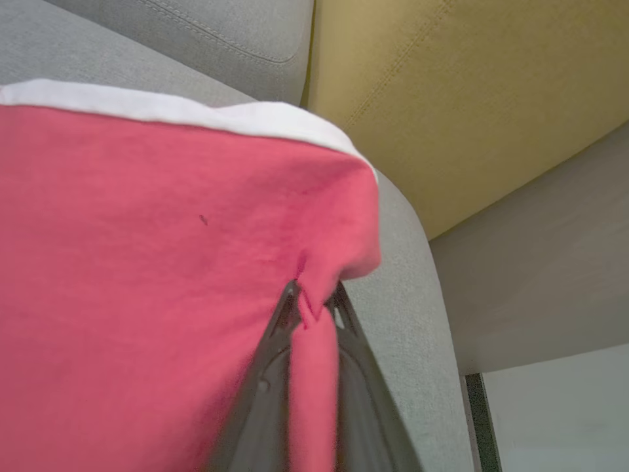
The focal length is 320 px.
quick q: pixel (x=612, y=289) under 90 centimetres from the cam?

Yep

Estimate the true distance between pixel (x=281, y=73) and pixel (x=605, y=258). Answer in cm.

45.8 centimetres

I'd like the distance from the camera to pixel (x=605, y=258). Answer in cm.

39.0 centimetres

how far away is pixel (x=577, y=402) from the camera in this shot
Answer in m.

0.516 metres

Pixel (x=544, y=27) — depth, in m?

0.308 metres

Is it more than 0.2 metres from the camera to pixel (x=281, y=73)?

Yep

